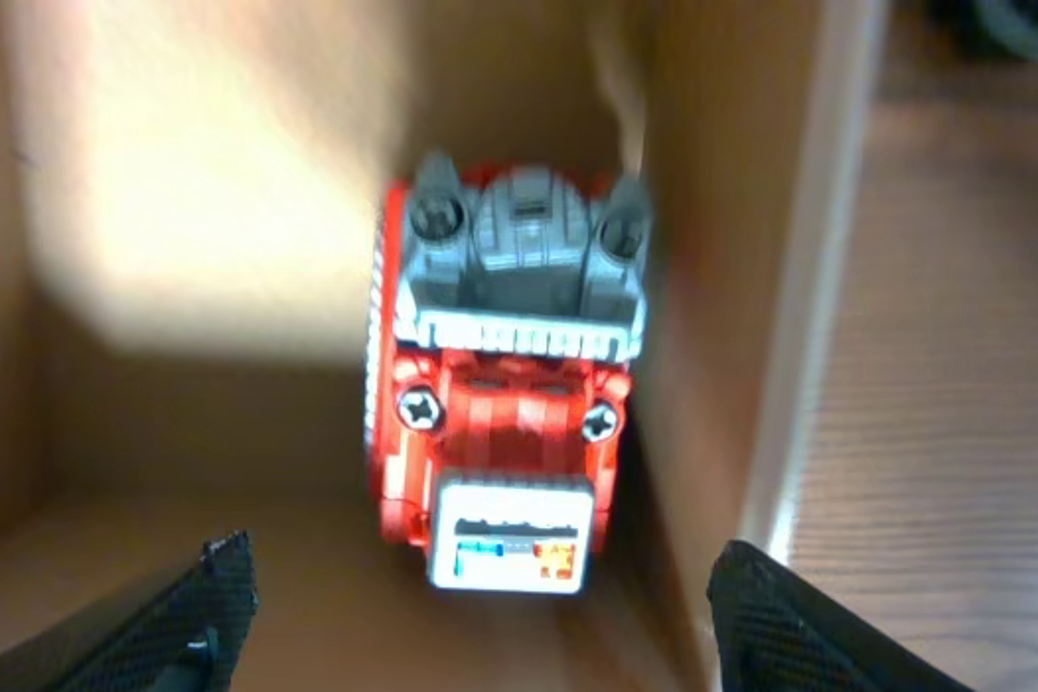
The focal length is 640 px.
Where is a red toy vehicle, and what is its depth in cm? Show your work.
Pixel: (508, 298)
Opposite edges: (473, 588), (524, 167)
Span in the image = √((524 - 473)² + (588 - 167)²) = 424 px
Actual span ≈ 8.9 cm
Depth = focal length · actual span / span in the image = 640 · 8.9 / 424 = 13.4 cm
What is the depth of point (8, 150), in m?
0.18
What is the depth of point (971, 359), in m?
0.21
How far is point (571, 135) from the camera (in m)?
0.19
